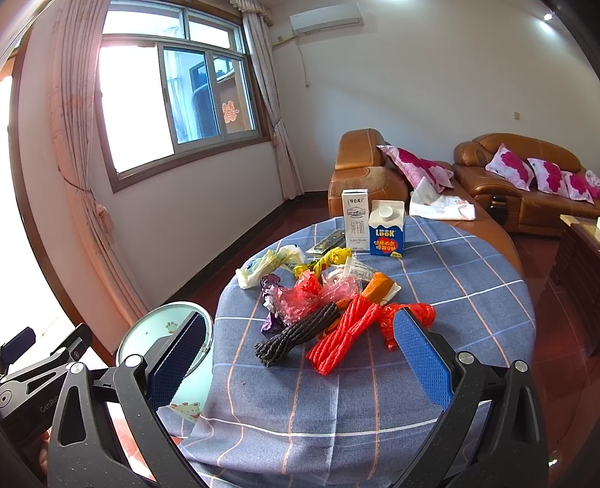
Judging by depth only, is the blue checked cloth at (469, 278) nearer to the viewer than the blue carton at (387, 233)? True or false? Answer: true
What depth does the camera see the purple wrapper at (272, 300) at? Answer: around 32.9 cm
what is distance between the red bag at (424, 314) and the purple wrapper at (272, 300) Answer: around 21.4 cm
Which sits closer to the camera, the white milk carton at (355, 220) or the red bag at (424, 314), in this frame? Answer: the red bag
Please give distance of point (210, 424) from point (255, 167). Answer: around 222.3 cm
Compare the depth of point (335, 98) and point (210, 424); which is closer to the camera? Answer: point (210, 424)
